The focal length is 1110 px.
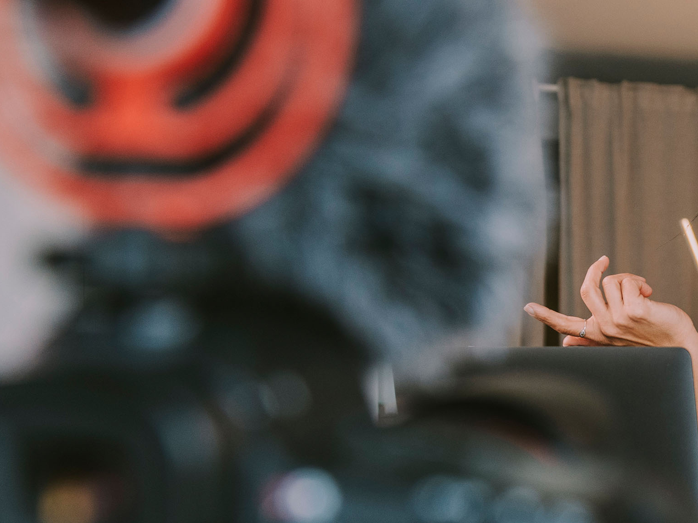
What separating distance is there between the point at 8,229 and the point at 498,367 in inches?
4.5

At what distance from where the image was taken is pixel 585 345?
98 centimetres

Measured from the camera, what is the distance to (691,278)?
4.84 metres

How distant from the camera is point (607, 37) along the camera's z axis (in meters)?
4.60

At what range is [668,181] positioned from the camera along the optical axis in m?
4.92

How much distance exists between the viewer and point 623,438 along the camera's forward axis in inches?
13.2

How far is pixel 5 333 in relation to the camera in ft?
0.72

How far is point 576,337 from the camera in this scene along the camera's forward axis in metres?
1.16

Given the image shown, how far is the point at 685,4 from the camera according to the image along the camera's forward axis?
4.11 meters

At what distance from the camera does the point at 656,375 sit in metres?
0.91

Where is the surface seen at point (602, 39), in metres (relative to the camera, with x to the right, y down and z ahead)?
(1.08, -0.95, 4.64)

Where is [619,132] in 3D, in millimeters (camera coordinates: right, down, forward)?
(1230, -588, 4923)

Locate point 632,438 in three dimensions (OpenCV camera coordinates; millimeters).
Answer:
(206, 129, 781)
